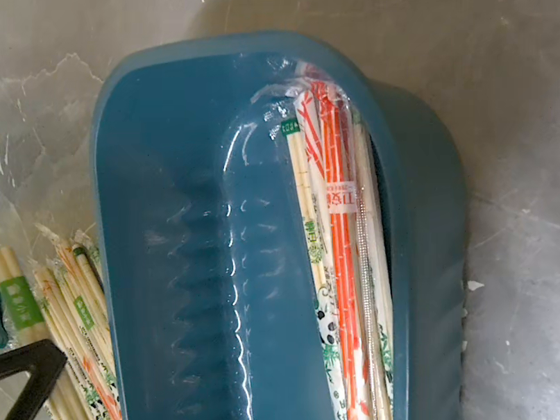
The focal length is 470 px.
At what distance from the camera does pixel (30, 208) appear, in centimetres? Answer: 46.4
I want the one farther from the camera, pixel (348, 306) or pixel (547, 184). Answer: pixel (348, 306)
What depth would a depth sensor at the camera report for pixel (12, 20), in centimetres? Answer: 42.6
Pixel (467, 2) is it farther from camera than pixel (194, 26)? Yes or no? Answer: No.
